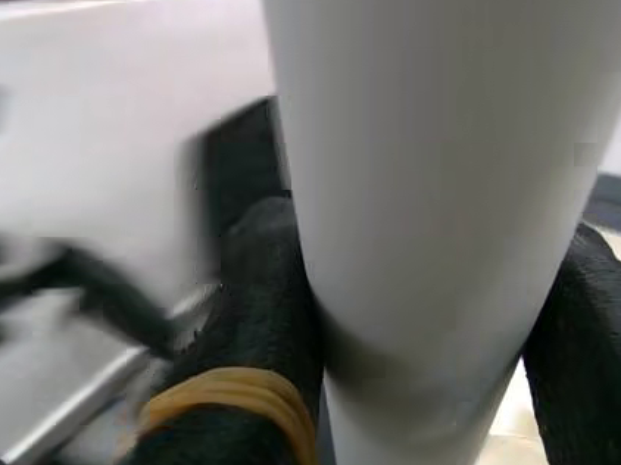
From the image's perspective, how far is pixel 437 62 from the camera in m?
0.050

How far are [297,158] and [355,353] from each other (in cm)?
2.7

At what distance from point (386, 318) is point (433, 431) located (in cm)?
2.9

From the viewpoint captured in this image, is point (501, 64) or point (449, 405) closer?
point (501, 64)

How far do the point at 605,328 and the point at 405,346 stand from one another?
0.073 feet

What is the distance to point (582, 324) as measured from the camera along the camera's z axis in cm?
6.6

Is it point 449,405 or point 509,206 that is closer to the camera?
point 509,206

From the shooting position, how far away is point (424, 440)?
0.087m

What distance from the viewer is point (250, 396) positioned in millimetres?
59

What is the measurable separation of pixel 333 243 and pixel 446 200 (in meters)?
0.012

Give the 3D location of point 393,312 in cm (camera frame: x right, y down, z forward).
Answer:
(0.9, 0.9, 6.4)

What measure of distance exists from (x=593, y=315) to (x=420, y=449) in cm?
3.6

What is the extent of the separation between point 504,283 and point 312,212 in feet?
0.069

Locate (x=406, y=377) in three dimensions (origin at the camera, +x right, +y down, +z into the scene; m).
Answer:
(0.012, 0.018, 0.073)

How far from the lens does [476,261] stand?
5.7 cm

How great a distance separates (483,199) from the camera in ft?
0.188

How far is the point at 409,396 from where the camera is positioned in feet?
0.250

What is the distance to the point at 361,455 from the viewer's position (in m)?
0.096

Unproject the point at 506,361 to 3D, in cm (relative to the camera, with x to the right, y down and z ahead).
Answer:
(2.5, 1.7, 7.5)

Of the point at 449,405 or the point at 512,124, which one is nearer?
the point at 512,124

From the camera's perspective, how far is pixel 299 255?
7.7cm
